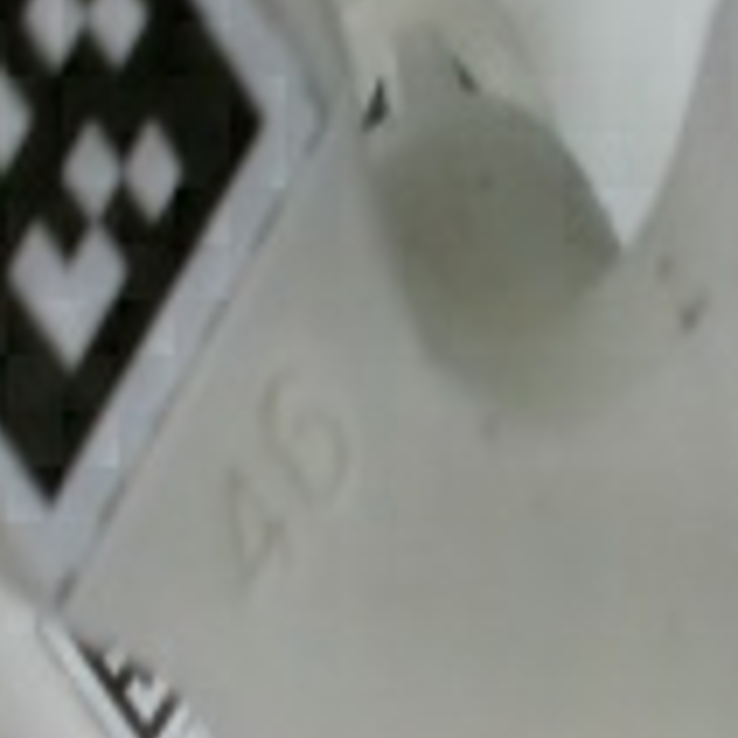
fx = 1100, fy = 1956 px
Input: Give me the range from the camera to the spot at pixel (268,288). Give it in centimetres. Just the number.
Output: 6.8
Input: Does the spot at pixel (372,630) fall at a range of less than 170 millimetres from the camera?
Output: yes
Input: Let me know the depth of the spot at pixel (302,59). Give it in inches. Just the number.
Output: 2.6
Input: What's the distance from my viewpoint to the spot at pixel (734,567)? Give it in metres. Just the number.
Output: 0.070
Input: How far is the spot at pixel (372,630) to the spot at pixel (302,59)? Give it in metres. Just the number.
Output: 0.020
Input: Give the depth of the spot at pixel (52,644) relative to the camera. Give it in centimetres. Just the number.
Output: 19.1
